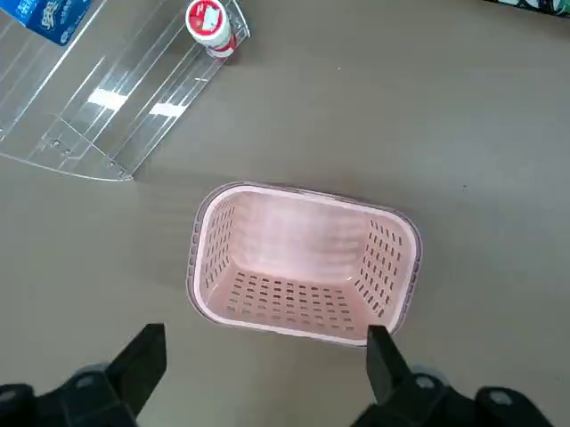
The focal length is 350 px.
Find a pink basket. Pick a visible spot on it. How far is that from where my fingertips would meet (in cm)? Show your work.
Where the fingertips would meet: at (268, 330), depth ≈ 15.6 cm
Pink basket: at (303, 268), depth ≈ 62.9 cm
Ahead = object depth - fingertip depth = 62.9 - 15.6 = 47.3 cm
Right of the fingertips ≈ 3.9 cm
Down from the fingertips ≈ 4.0 cm
Total distance = √(ahead² + right² + down²) = √(47.3² + 3.9² + 4.0²) = 47.6 cm
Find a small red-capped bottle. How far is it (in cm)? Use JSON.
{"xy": [209, 21], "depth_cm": 44.5}
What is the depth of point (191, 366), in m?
0.67
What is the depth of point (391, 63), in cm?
57.4
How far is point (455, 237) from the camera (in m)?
0.63
